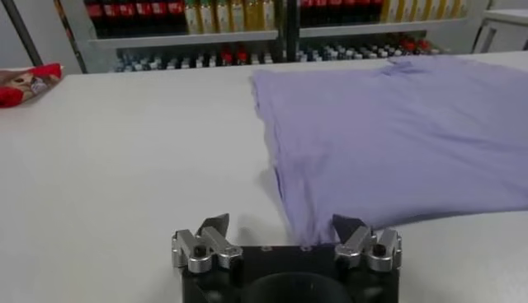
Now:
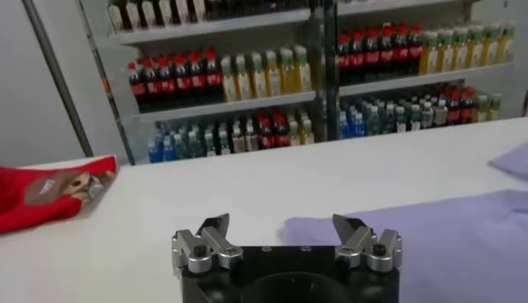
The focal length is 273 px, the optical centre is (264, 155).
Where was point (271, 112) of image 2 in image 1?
[235, 50]
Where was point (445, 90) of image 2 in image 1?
[404, 42]
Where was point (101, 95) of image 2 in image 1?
[54, 15]
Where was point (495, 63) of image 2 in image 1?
[450, 18]
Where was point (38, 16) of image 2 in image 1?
out of view
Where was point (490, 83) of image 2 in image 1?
[445, 38]
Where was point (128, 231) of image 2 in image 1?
[66, 117]
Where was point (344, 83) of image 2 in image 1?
[306, 25]
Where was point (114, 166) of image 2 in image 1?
[59, 72]
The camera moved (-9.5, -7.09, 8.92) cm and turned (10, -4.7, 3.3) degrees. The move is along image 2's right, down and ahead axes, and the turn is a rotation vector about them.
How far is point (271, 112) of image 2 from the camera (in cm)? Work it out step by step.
Match in image 1: (235, 50)
Lens distortion: small
Corrected for the turn = (235, 50) rotated by (-10, 4.7, -3.3) degrees = (254, 103)
Shift in x = 254 - 271 = -17 px
Pixels from centre = 254 - 264 = -10 px
Depth = (focal length * move right - pixels from centre * move ahead) / shift = (273 * (-9.5) - (-10) * 8.92) / (-17) = (-2593.5 - (-89.2)) / (-17) = -2504.3 / (-17) = 147.3 cm
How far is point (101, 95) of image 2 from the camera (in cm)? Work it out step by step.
Match in image 1: (54, 15)
Lens distortion: small
Corrected for the turn = (54, 15) rotated by (-10, 4.7, -3.3) degrees = (94, 86)
Shift in y = 86 - 95 = -9 px, too small to triangulate
Depth by eye ~ 187.2 cm
